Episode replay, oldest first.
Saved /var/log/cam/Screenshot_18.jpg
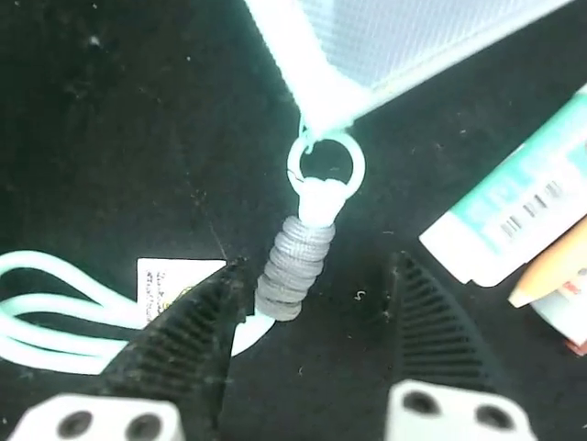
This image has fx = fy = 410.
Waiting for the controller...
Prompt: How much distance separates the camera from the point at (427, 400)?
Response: The camera sees the point at (427, 400) at a depth of 3.1 inches.

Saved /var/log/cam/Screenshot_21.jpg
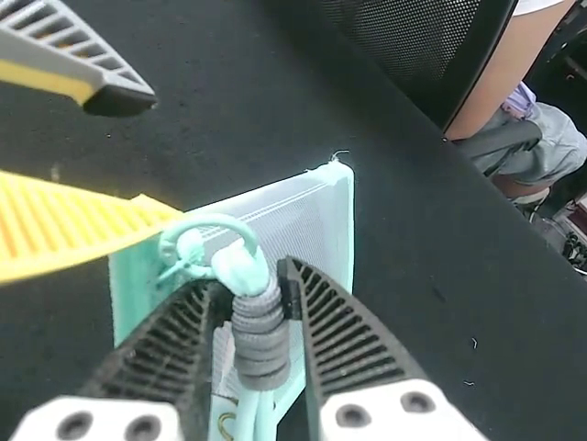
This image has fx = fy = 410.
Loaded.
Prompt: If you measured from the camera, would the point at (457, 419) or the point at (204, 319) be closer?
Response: The point at (457, 419) and the point at (204, 319) differ in depth, and the closer of them is the point at (457, 419).

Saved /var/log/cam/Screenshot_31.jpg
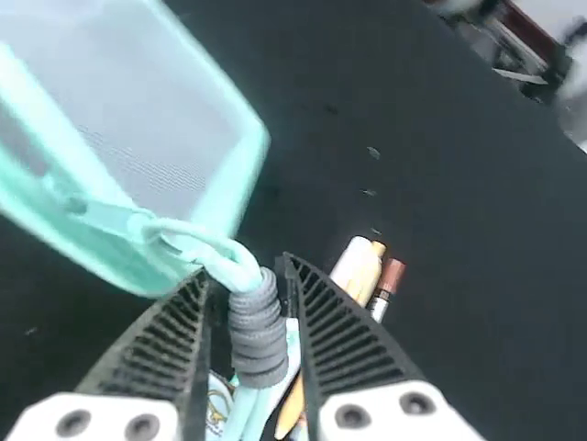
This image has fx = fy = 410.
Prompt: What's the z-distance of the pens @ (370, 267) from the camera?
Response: The pens @ (370, 267) appear at a camera distance of 12.2 inches.

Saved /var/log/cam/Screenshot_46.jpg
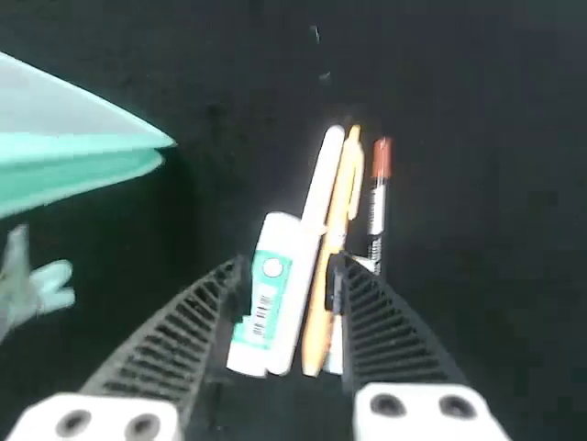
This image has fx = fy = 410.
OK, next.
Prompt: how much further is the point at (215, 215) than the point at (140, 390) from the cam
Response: Subtracting the depth of the point at (140, 390) from that of the point at (215, 215) gives 6.0 inches.

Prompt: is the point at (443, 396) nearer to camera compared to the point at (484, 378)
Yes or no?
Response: Yes.

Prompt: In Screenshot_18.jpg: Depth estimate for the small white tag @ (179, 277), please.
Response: Measured from the camera, the small white tag @ (179, 277) is 5.9 inches away.

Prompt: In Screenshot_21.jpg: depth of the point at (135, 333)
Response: Measured from the camera, the point at (135, 333) is 3.9 inches away.

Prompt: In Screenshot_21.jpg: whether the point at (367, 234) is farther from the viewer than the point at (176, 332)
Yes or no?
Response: Yes.

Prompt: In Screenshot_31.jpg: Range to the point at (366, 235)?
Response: The distance between the lens and the point at (366, 235) is 12.7 inches.

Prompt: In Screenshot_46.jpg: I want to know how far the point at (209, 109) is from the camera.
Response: From the lens, the point at (209, 109) is about 9.8 inches away.

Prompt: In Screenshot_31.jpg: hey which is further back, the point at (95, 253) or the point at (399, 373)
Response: For the point at (95, 253) versus the point at (399, 373), the deeper object is the point at (95, 253).

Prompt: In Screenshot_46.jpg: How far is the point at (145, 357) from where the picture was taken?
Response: The camera is separated from the point at (145, 357) by 3.6 inches.

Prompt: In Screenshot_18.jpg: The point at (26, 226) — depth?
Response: The distance between the camera and the point at (26, 226) comes out to 5.7 inches.

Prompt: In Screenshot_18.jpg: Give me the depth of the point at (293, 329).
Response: The z-distance from the camera to the point at (293, 329) is 6.2 inches.

